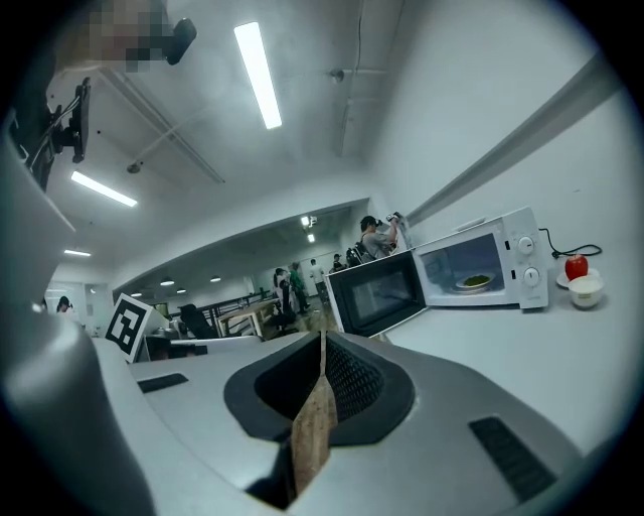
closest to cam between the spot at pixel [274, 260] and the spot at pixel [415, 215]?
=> spot at pixel [415, 215]
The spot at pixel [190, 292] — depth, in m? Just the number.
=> 3.63
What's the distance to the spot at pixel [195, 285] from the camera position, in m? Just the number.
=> 3.67
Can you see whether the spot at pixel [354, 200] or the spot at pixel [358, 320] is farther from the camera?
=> spot at pixel [354, 200]
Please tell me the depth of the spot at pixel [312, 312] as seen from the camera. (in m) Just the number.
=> 4.07
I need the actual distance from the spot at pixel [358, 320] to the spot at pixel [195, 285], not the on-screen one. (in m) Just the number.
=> 5.03
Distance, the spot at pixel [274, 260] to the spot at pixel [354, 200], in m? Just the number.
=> 2.70
